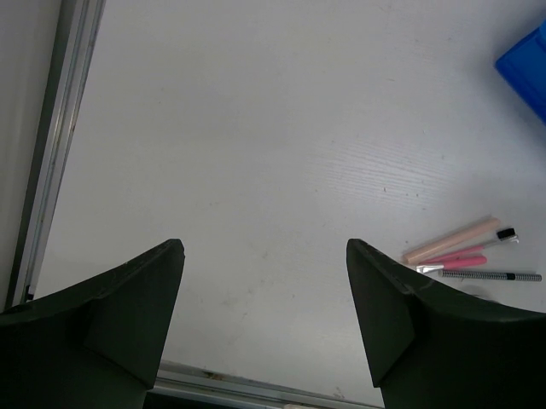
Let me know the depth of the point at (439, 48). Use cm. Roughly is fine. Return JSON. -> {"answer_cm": 44}
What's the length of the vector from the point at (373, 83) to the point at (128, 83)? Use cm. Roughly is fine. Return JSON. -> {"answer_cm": 33}
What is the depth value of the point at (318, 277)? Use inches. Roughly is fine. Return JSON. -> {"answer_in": 17}
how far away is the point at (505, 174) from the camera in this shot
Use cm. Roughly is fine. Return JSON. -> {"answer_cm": 44}
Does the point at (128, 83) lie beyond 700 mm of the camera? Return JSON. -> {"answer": false}
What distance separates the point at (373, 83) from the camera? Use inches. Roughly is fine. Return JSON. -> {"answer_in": 17}
